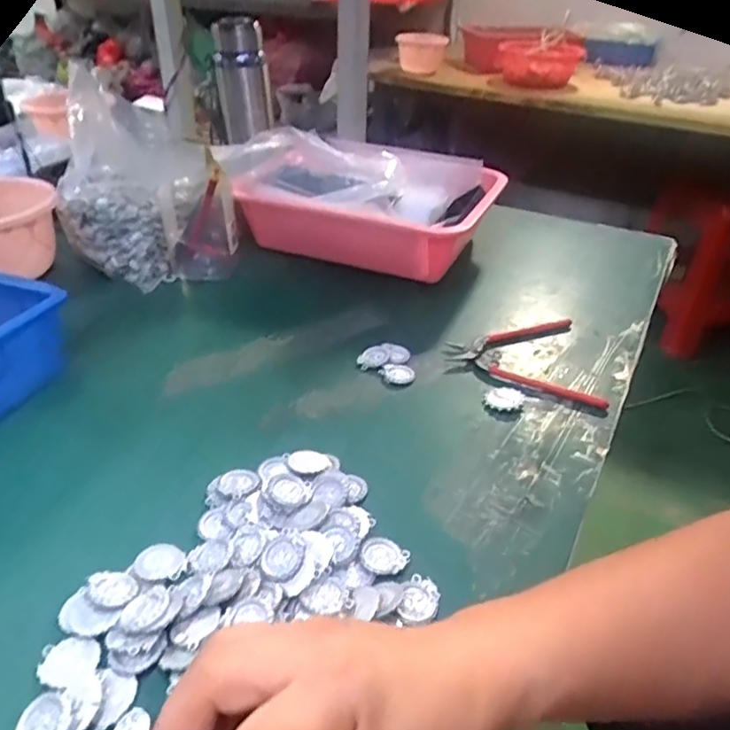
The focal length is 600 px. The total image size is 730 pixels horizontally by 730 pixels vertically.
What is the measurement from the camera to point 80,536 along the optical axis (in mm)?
431

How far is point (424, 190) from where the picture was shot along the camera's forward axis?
2.438ft

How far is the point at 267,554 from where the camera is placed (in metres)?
0.372

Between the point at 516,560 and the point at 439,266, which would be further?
the point at 439,266

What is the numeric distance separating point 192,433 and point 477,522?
24.6 centimetres

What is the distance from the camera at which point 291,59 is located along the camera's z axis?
1.813m

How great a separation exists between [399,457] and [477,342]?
0.178 meters

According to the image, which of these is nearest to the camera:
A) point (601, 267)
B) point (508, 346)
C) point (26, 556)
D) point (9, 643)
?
point (9, 643)

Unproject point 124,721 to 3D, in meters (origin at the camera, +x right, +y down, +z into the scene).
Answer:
(-0.121, 0.179, 0.303)

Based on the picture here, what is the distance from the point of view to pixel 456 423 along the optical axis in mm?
498

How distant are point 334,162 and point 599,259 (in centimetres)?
36.5

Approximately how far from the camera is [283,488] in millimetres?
417

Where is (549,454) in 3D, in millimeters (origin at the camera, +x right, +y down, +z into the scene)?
(143, 69, 469)

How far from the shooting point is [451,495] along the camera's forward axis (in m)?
0.432

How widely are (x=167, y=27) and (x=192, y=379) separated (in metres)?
0.593

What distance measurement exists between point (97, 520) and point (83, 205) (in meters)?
0.366

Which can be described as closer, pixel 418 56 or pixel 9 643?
pixel 9 643

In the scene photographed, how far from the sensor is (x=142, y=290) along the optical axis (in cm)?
66.2

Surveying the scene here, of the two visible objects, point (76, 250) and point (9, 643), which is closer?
point (9, 643)

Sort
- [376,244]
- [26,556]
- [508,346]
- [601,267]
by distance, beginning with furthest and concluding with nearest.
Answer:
[601,267] → [376,244] → [508,346] → [26,556]

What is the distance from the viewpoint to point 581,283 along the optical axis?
2.571ft

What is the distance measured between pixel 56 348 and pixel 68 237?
0.199 meters

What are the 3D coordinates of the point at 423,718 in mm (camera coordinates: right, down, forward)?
(20, 120, 205)
